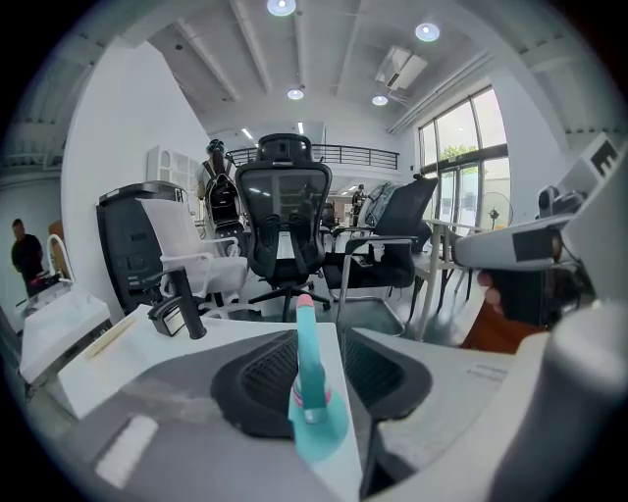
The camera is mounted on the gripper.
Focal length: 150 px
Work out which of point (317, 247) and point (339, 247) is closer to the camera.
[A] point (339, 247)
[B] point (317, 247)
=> [B] point (317, 247)
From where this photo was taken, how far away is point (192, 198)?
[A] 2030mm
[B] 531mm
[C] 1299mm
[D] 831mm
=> [A] 2030mm
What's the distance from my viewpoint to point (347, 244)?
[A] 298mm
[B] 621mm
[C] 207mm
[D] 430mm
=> [B] 621mm
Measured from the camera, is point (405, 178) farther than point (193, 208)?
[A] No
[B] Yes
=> [B] Yes
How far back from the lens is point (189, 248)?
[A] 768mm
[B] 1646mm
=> [A] 768mm
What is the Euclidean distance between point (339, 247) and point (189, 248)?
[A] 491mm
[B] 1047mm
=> [B] 1047mm
